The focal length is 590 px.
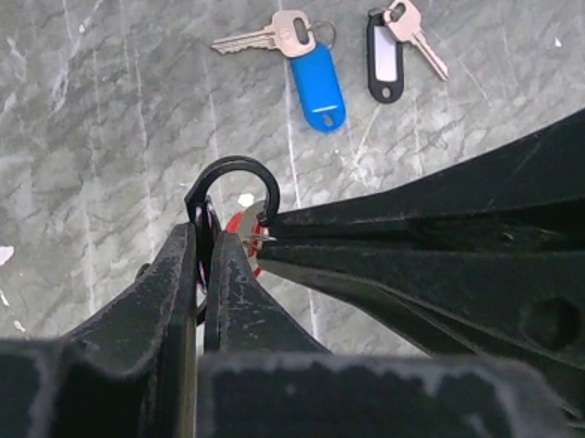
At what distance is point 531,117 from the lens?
0.357 metres

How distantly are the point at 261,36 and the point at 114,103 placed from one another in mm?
80

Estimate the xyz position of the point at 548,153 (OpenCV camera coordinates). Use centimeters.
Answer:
(4.4, -1.2, 10.5)

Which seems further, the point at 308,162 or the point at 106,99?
the point at 308,162

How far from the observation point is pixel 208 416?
0.126 ft

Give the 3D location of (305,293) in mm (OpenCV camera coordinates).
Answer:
(6, 37, 299)

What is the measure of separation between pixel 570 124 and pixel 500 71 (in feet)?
0.869

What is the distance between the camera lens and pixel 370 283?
125 mm

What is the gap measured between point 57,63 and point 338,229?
17.4 centimetres

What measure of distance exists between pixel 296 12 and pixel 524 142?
0.680ft

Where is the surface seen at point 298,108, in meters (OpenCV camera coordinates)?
(0.003, -0.056, 0.295)

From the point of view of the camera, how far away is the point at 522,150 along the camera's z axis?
0.109 metres

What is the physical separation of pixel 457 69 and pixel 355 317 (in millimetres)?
150

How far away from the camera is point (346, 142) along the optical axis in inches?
12.07

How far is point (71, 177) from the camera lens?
25.1cm

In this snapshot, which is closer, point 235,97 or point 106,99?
point 106,99

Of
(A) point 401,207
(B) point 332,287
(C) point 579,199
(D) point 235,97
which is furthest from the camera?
(D) point 235,97

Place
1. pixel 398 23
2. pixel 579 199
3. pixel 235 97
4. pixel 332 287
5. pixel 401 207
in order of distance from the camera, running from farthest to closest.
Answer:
pixel 398 23
pixel 235 97
pixel 332 287
pixel 401 207
pixel 579 199

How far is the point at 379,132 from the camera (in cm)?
31.5

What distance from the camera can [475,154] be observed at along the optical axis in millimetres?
340

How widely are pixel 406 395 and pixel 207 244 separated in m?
0.108

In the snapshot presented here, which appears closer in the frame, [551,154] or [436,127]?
[551,154]

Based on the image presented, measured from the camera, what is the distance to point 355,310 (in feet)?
1.020
